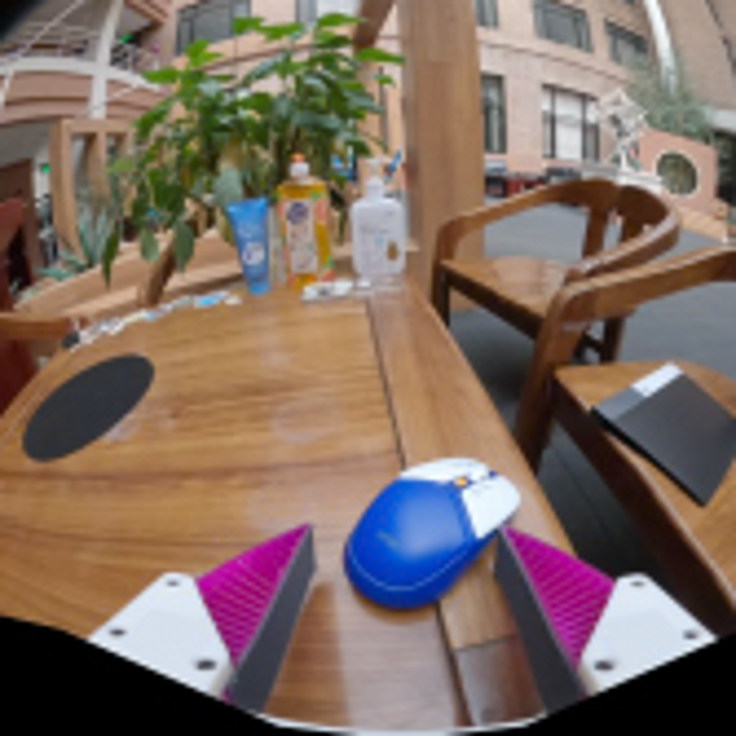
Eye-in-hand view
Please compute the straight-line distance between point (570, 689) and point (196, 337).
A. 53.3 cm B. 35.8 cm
A.
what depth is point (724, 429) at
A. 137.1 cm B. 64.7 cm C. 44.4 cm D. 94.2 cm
C.
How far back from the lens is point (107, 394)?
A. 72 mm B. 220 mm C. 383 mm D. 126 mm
C.
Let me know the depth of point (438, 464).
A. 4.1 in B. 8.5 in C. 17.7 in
B.
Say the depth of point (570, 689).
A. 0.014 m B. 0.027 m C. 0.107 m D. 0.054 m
D.
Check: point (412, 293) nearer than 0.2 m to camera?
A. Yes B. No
B.
